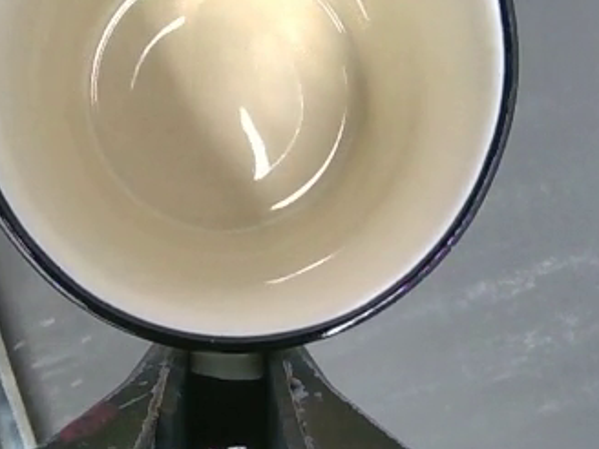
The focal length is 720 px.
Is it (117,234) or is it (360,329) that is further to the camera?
(360,329)

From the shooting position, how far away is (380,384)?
301 mm

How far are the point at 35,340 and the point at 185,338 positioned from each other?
209 millimetres

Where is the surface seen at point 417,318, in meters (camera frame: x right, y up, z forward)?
(0.048, -0.039, 0.298)

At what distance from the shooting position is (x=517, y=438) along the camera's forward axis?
30.2 centimetres

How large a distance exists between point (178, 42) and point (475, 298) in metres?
0.187

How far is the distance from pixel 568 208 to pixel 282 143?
0.176 metres

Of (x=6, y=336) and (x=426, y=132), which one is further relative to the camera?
(x=6, y=336)

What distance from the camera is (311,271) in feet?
0.445

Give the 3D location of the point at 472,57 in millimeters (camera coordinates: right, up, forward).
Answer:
(30, 29, 127)

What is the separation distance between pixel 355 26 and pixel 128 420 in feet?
0.309

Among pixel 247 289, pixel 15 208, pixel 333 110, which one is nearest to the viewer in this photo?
pixel 15 208

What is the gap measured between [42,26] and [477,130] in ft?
0.259

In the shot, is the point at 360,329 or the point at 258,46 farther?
the point at 360,329

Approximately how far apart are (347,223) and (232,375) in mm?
37

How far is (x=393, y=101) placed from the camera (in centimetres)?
14.4

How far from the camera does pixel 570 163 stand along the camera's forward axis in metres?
0.289

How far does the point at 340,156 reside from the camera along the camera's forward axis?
155 millimetres

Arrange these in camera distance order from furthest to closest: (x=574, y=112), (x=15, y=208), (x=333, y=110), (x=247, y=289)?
(x=574, y=112)
(x=333, y=110)
(x=247, y=289)
(x=15, y=208)

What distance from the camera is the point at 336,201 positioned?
0.494 feet

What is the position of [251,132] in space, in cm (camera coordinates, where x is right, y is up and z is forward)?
(-1.1, 2.0, 15.4)

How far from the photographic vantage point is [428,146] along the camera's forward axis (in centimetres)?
13.5

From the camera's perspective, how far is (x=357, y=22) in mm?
148
